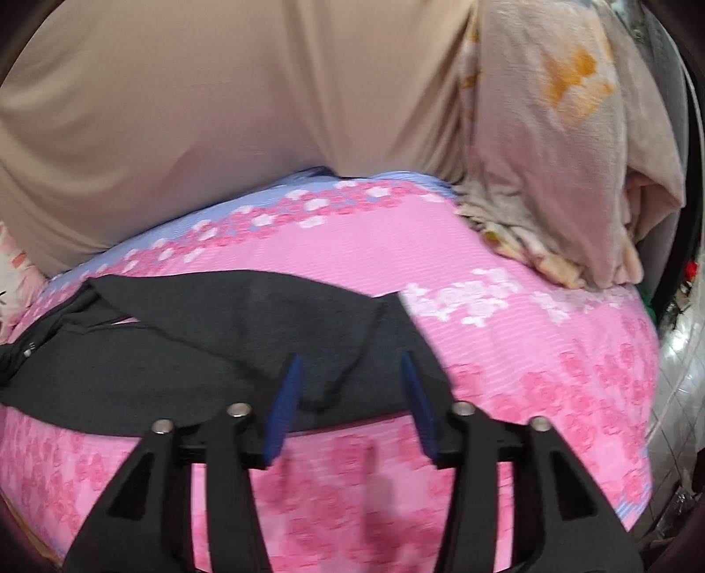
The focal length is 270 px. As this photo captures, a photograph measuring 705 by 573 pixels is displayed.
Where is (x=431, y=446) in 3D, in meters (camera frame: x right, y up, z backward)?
(0.024, -0.047, -0.068)

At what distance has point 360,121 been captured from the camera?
15.96 inches

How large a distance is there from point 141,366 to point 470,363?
1.025 ft

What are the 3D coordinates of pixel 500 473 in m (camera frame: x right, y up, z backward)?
(0.094, -0.118, -0.121)

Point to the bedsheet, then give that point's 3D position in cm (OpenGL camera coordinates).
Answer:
(397, 256), at (5.2, 3.4, -30.7)

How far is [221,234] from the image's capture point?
15.85 inches

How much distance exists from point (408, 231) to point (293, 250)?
0.151 meters

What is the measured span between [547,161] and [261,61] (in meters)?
0.448

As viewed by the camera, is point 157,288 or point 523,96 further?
point 157,288

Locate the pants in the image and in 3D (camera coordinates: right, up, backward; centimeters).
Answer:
(212, 344), at (-13.1, -5.5, -22.7)

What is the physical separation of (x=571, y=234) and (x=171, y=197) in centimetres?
70.0

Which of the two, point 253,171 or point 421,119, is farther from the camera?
point 253,171

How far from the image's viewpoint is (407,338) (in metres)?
0.215

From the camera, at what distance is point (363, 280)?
0.920 ft

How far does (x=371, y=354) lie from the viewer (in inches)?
8.19

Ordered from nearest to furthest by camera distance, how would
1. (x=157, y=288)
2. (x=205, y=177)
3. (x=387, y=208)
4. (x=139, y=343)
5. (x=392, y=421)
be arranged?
1. (x=392, y=421)
2. (x=139, y=343)
3. (x=157, y=288)
4. (x=387, y=208)
5. (x=205, y=177)

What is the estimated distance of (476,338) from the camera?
0.675 feet

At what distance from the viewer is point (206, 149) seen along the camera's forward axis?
393 millimetres

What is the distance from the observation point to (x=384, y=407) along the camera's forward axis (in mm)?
173

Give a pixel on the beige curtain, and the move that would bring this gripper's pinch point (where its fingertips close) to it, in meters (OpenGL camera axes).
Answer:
[220,110], offset (-0.223, 0.334, -0.219)
